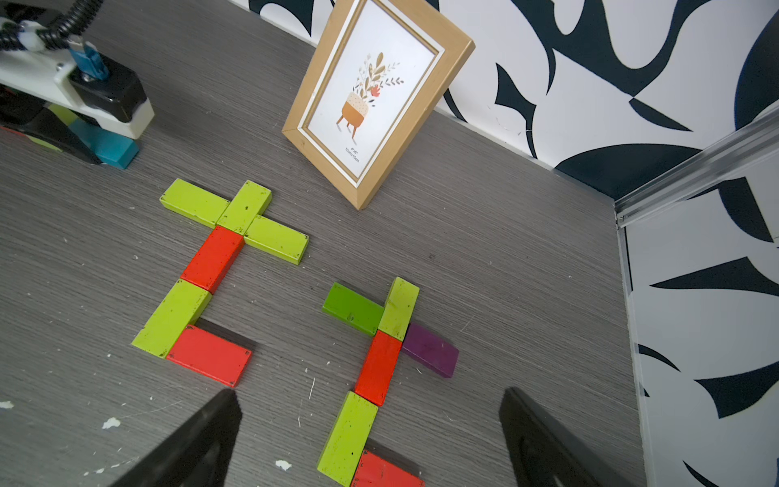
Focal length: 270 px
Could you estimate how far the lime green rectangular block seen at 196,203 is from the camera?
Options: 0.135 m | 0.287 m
0.287 m
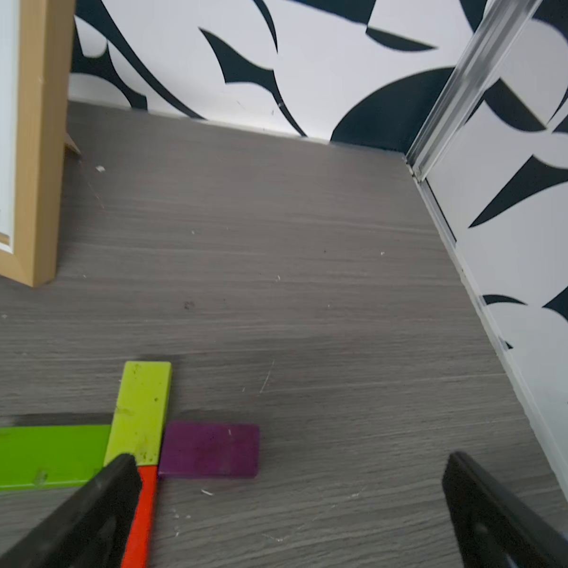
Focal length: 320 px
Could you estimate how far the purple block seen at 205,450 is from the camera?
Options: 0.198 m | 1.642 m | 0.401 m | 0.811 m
0.198 m
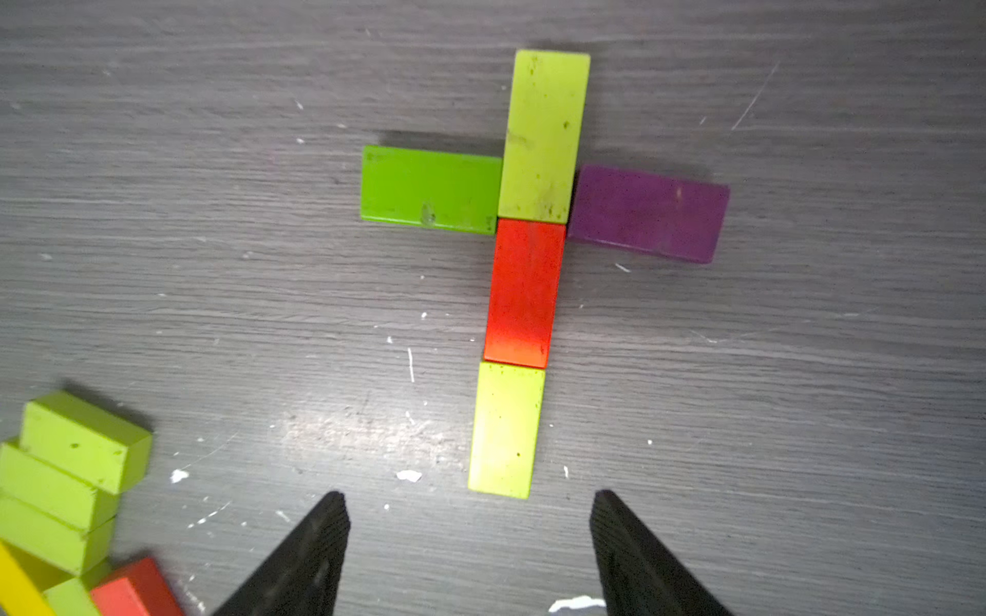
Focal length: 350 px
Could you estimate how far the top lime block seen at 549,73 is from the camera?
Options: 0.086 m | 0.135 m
0.135 m
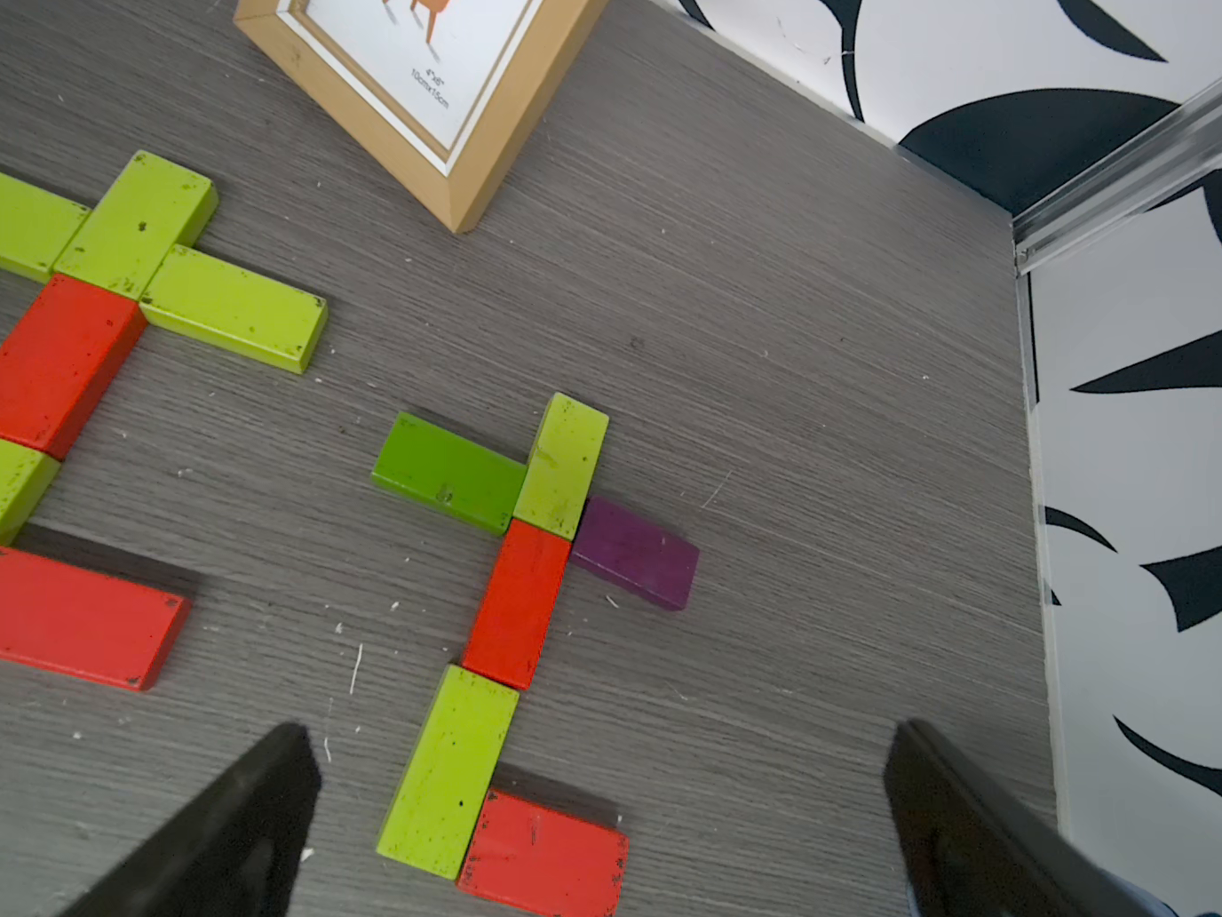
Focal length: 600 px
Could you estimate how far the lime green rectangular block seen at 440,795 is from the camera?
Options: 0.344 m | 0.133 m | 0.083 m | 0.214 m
0.214 m
